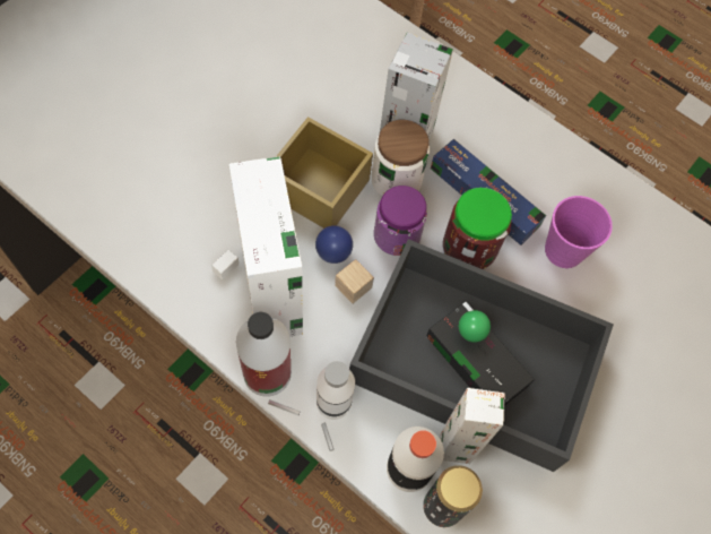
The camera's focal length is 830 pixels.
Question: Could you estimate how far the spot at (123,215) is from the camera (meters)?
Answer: 1.23 meters from the camera.

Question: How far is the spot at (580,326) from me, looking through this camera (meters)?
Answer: 1.14 meters.

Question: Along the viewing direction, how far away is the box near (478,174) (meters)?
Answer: Approximately 1.25 meters.

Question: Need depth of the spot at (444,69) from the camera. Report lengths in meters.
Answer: It's roughly 1.14 meters from the lens.

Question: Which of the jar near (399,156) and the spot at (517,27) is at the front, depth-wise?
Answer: The jar near (399,156), by the look of it.

